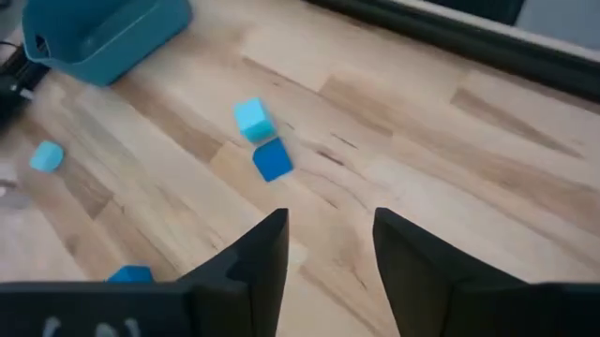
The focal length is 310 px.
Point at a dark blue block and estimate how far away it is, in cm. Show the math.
Pixel: (272, 158)
Endpoints: (264, 144), (279, 175)
Size in the image = √((279 - 264)² + (175 - 144)²) = 34 px
Actual size ≈ 3.4 cm
Distance from the camera = focal length · actual size / size in the image = 310 · 3.4 / 34 = 31.0 cm
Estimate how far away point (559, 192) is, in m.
0.226
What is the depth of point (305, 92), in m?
0.324
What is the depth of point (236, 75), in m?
0.360
